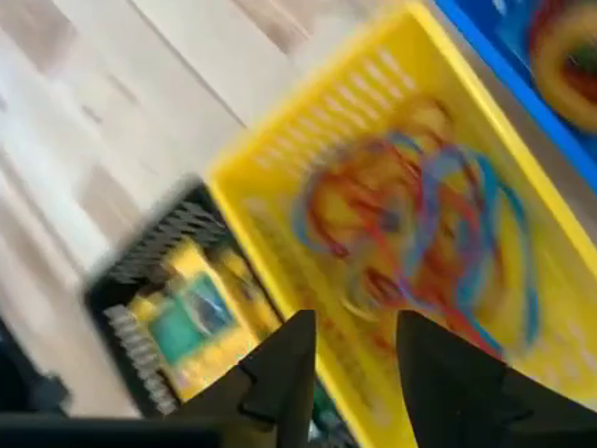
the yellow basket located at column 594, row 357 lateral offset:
9.5 cm right
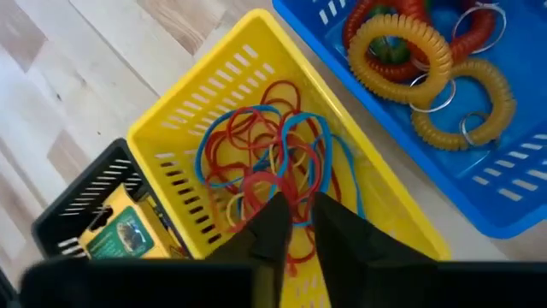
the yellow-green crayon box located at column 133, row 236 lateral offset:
11.1 cm left
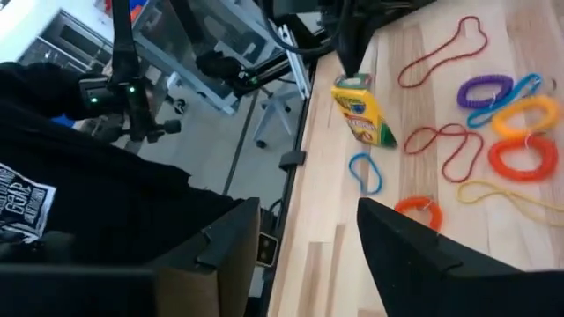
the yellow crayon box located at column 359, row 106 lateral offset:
8.8 cm right
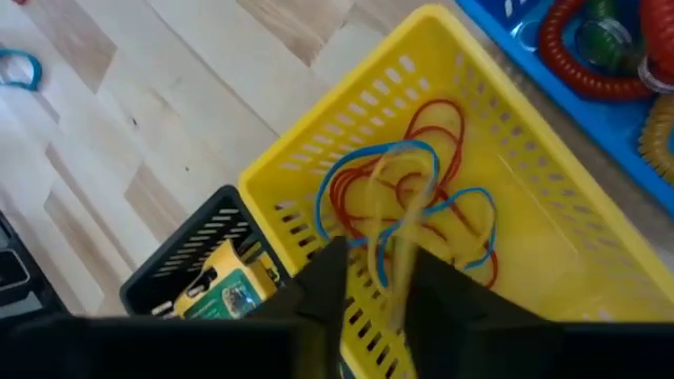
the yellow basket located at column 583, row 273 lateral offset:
10.0 cm right
